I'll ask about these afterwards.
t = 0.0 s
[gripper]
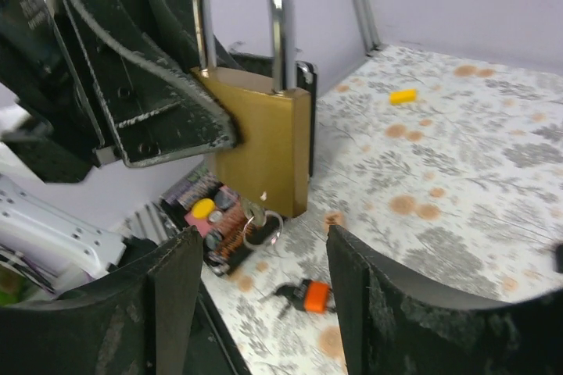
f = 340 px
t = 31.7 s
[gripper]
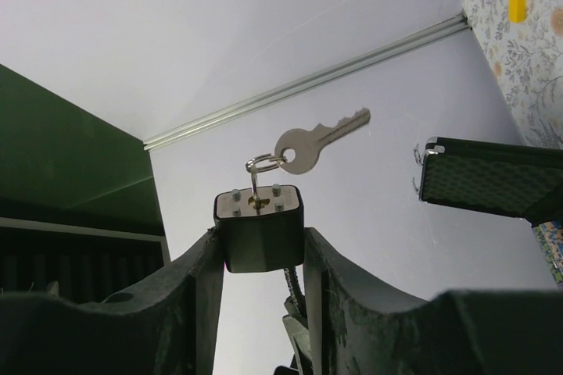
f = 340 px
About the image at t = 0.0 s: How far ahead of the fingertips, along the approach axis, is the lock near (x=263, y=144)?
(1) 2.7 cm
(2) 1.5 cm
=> 2
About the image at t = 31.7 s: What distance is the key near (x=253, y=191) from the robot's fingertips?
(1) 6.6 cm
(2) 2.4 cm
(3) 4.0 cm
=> 2
